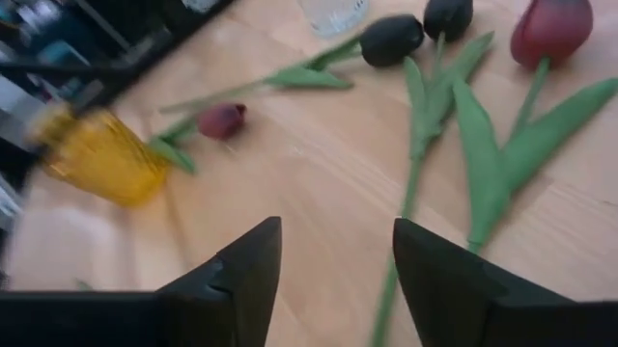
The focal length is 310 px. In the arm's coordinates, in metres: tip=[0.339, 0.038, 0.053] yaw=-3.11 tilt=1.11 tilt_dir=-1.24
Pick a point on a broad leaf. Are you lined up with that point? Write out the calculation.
Broad leaf: at (490, 194)
Where the gripper would land if lowered straight down: (396, 280)
Offset right in the image ≈ 0.052 m
Offset up in the image ≈ 0.032 m
Image right, in the arm's axes = (cos(yaw), sin(yaw)) = (cos(-3.11), sin(-3.11)) = (-1.000, -0.032)
Image up, in the arm's axes = (-sin(yaw), cos(yaw)) = (0.032, -1.000)
Move = offset right * image right + offset up * image up = 0.052 * (-1.000, -0.032) + 0.032 * (0.032, -1.000) = (-0.051, -0.034) m
Goal = tip + move = (0.339, 0.038) + (-0.051, -0.034) = (0.288, 0.004) m
Length of the move = sqrt((-0.051)^2 + (-0.034)^2) = 0.061 m
Lined up (within 0.02 m)? 0.061 >= 0.02, so no
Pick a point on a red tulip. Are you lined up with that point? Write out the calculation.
Red tulip: at (552, 32)
Where the gripper would land if lowered straight down: (396, 280)
Offset right in the image ≈ 0.108 m
Offset up in the image ≈ 0.108 m
Image right, in the arm's axes = (cos(yaw), sin(yaw)) = (cos(-3.11), sin(-3.11)) = (-1.000, -0.032)
Image up, in the arm's axes = (-sin(yaw), cos(yaw)) = (0.032, -1.000)
Move = offset right * image right + offset up * image up = 0.108 * (-1.000, -0.032) + 0.108 * (0.032, -1.000) = (-0.105, -0.111) m
Goal = tip + move = (0.339, 0.038) + (-0.105, -0.111) = (0.234, -0.073) m
Length of the move = sqrt((-0.105)^2 + (-0.111)^2) = 0.153 m
Lined up (within 0.02 m)? 0.153 >= 0.02, so no
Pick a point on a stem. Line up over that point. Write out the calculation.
Stem: at (524, 115)
Where the gripper would land if lowered straight down: (396, 280)
Offset right in the image ≈ 0.082 m
Offset up in the image ≈ 0.073 m
Image right, in the arm's axes = (cos(yaw), sin(yaw)) = (cos(-3.11), sin(-3.11)) = (-1.000, -0.032)
Image up, in the arm's axes = (-sin(yaw), cos(yaw)) = (0.032, -1.000)
Move = offset right * image right + offset up * image up = 0.082 * (-1.000, -0.032) + 0.073 * (0.032, -1.000) = (-0.080, -0.076) m
Goal = tip + move = (0.339, 0.038) + (-0.080, -0.076) = (0.259, -0.038) m
Length of the move = sqrt((-0.080)^2 + (-0.076)^2) = 0.110 m
Lined up already (within 0.02 m)? 0.110 >= 0.02, so no
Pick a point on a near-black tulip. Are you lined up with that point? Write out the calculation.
Near-black tulip: at (391, 38)
Where the gripper would land if lowered straight down: (396, 280)
Offset right in the image ≈ 0.032 m
Offset up in the image ≈ 0.165 m
Image right, in the arm's axes = (cos(yaw), sin(yaw)) = (cos(-3.11), sin(-3.11)) = (-1.000, -0.032)
Image up, in the arm's axes = (-sin(yaw), cos(yaw)) = (0.032, -1.000)
Move = offset right * image right + offset up * image up = 0.032 * (-1.000, -0.032) + 0.165 * (0.032, -1.000) = (-0.027, -0.166) m
Goal = tip + move = (0.339, 0.038) + (-0.027, -0.166) = (0.312, -0.128) m
Length of the move = sqrt((-0.027)^2 + (-0.166)^2) = 0.168 m
Lined up (within 0.02 m)? 0.168 >= 0.02, so no
